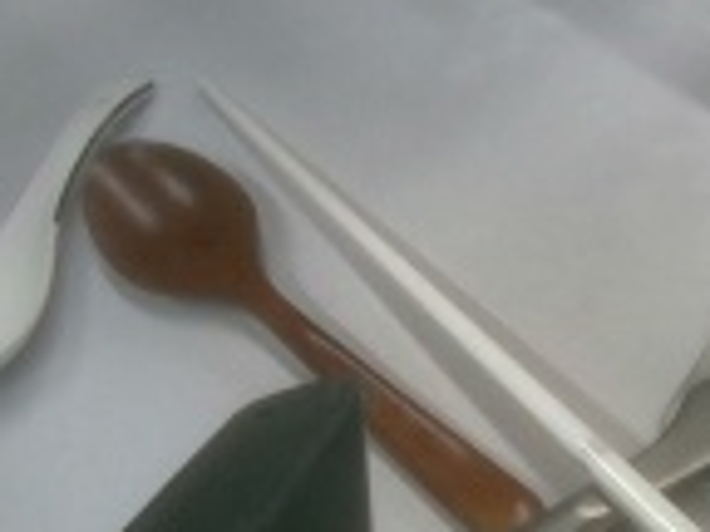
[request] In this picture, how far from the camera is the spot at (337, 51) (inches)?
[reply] Roughly 14.3 inches.
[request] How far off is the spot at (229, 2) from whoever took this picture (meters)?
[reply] Roughly 0.401 meters.
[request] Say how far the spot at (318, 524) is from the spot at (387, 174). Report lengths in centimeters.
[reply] Roughly 23.9 centimeters.
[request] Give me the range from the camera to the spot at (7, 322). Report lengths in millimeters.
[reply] Roughly 328 millimeters.
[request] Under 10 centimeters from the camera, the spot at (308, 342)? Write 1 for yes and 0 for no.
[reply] 0
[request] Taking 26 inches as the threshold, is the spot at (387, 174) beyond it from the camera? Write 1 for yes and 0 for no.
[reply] 0
